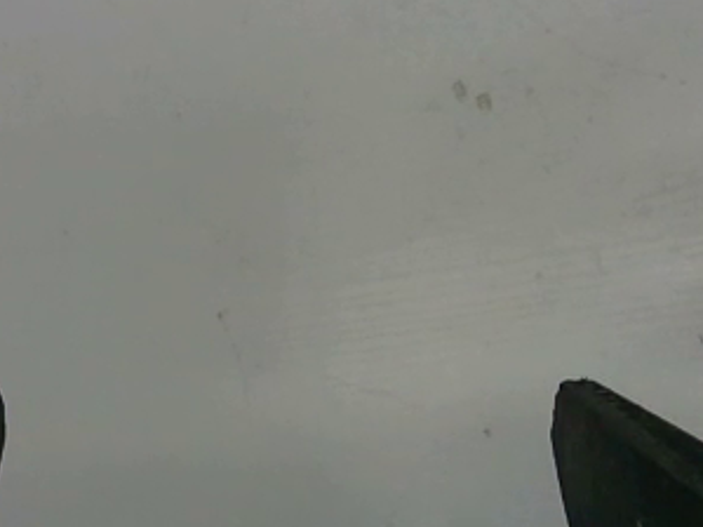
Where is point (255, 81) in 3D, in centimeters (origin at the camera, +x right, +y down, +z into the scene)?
(-4.2, -8.0, 40.4)

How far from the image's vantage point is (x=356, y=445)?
376 mm

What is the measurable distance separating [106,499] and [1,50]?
223 mm

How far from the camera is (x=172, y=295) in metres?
0.406

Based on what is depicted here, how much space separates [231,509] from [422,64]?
0.204 m

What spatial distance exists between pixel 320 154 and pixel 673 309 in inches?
6.07

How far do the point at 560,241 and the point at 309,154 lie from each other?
0.365 ft

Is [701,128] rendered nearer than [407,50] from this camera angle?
Yes

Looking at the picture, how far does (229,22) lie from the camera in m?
0.411

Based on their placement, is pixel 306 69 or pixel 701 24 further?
pixel 306 69

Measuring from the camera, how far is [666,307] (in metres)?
0.348

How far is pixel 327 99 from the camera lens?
0.394m

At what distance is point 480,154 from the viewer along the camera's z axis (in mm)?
373

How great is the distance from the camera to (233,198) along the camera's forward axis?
40.2cm

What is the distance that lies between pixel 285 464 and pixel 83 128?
0.599 feet

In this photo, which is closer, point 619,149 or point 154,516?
point 619,149

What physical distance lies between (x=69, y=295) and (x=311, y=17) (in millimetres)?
167

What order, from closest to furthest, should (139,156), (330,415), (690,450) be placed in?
(690,450), (330,415), (139,156)

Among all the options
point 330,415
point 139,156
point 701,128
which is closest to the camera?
point 701,128

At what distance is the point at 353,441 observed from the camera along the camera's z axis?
37.7 centimetres

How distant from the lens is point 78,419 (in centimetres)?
41.5

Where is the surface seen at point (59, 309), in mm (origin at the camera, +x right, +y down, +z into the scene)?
(-136, 21, 423)

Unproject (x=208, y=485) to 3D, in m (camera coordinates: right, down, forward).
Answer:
(-0.062, 0.096, 0.393)
